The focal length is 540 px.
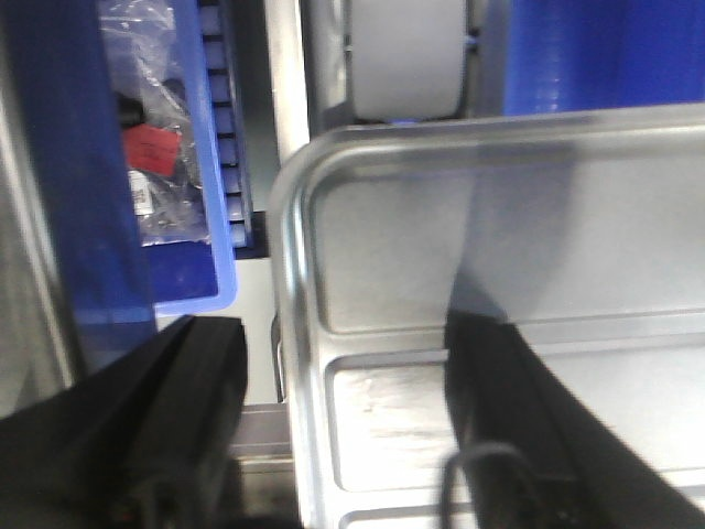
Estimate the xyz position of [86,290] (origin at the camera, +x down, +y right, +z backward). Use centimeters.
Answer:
(1.0, -4.9, -10.6)

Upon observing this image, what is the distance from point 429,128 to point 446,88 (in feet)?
0.055

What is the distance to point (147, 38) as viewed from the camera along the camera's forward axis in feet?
1.818

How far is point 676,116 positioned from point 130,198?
118 mm

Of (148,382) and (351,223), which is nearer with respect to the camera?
(148,382)

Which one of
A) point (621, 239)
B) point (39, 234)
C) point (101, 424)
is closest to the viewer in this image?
point (101, 424)

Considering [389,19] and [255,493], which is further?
[255,493]

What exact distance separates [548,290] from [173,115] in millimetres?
543

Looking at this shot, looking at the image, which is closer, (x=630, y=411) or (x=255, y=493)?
(x=630, y=411)

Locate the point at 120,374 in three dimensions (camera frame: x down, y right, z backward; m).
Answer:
(0.021, -0.035, -0.087)

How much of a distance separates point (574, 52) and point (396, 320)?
1.924 feet

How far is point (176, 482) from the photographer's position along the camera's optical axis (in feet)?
0.248

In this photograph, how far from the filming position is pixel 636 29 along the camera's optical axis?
56.9 cm

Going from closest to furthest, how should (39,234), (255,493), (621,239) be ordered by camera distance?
(39,234), (621,239), (255,493)

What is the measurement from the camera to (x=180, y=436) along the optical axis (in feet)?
0.265

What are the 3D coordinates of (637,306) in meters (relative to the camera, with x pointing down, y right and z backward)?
(0.015, 0.065, -0.121)

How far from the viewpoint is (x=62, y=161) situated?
0.099 metres

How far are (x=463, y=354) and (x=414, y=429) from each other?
29 millimetres

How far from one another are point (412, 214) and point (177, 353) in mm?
55

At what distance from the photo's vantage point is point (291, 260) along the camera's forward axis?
113 mm

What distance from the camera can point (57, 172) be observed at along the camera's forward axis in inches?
3.83

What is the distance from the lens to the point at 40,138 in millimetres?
92

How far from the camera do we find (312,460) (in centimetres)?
12.4
